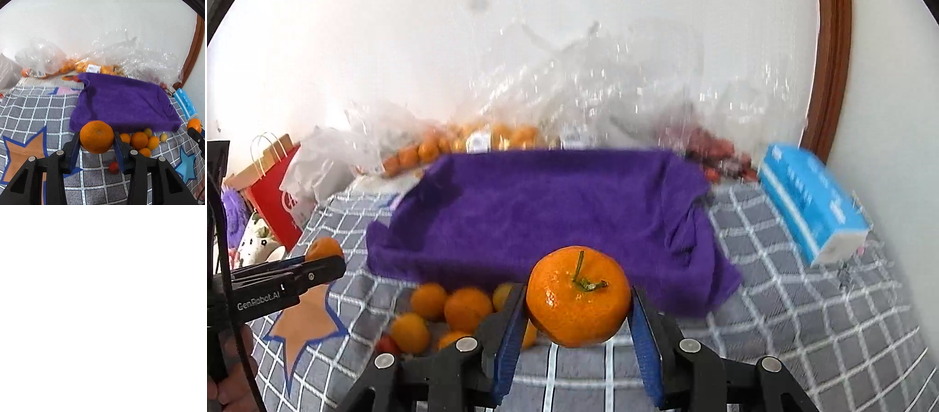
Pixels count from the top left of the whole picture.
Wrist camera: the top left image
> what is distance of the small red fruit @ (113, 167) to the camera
14.9 centimetres.
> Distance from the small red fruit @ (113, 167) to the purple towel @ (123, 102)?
19.9 centimetres.
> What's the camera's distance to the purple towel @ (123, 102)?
30.2 centimetres.
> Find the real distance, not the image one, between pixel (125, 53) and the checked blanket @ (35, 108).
40.1 centimetres.
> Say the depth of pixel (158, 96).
36.7 centimetres.
